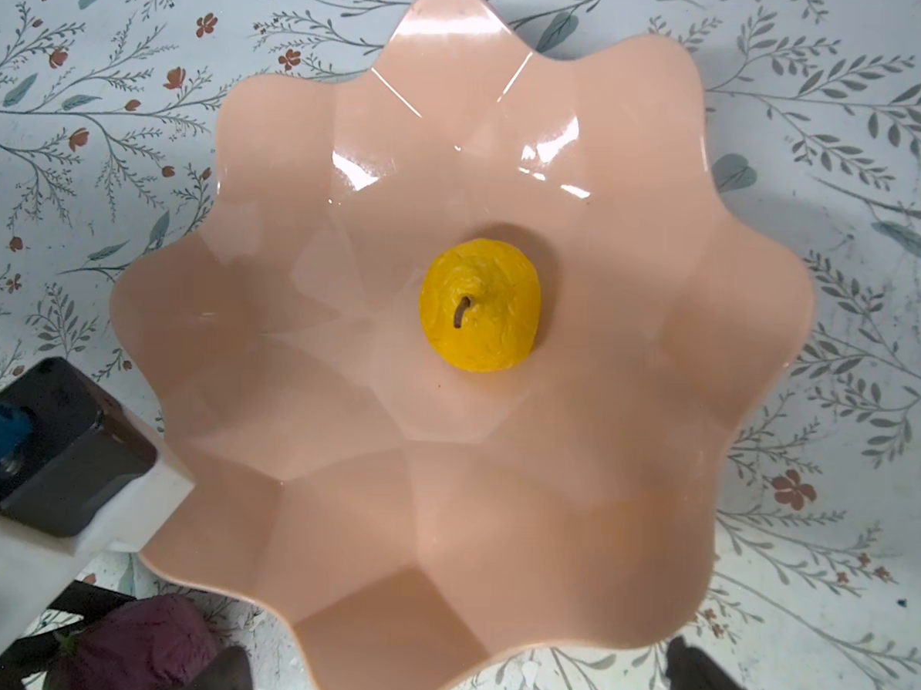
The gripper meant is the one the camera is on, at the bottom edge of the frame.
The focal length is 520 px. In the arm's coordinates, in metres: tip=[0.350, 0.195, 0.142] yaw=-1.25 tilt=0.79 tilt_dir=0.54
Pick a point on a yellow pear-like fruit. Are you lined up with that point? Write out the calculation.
Yellow pear-like fruit: pixel (480, 305)
Going straight down, the gripper lands at: (509, 620)
Offset right in the image ≈ -0.008 m
Offset up in the image ≈ 0.106 m
Image right, in the arm's axes = (cos(yaw), sin(yaw)) = (cos(-1.25), sin(-1.25)) = (0.315, -0.949)
Image up, in the arm's axes = (-sin(yaw), cos(yaw)) = (0.949, 0.315)
Move = offset right × image right + offset up × image up = -0.008 × (0.315, -0.949) + 0.106 × (0.949, 0.315) = (0.098, 0.041) m
Target = tip + move = (0.350, 0.195) + (0.098, 0.041) = (0.448, 0.236) m
Length of the move = √(0.098² + 0.041²) = 0.106 m
Lined up (within 0.02 m)? 0.106 ≥ 0.02, so no
